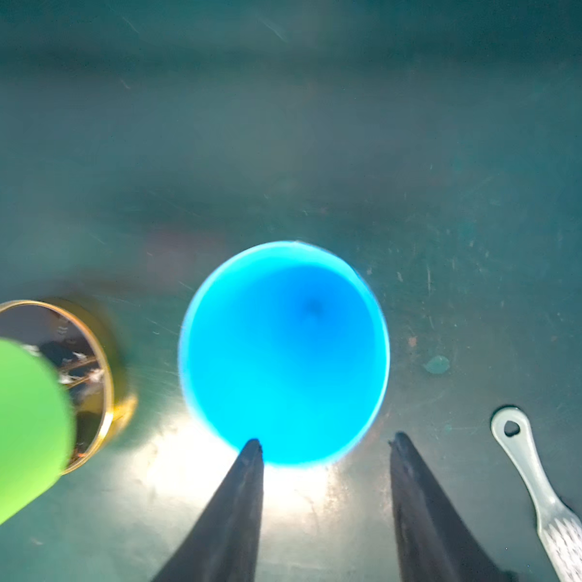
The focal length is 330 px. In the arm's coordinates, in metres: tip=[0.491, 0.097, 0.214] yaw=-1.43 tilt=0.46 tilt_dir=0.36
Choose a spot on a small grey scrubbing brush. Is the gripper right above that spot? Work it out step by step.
Small grey scrubbing brush: at (561, 532)
Where the gripper would land: (340, 322)
Gap right in the image: about 0.181 m
Gap up in the image: about -0.158 m
Image right, in the arm's axes = (cos(yaw), sin(yaw)) = (cos(-1.43), sin(-1.43)) = (0.140, -0.990)
Image up, in the arm's axes = (-sin(yaw), cos(yaw)) = (0.990, 0.140)
Move = gap right * image right + gap up * image up = 0.181 * (0.140, -0.990) + (-0.158) * (0.990, 0.140) = (-0.131, -0.201) m
Target = tip + move = (0.491, 0.097) + (-0.131, -0.201) = (0.360, -0.104) m
Distance to move = sqrt((-0.131)^2 + (-0.201)^2) = 0.240 m
Lined up (within 0.02 m)? 0.240 >= 0.02, so no
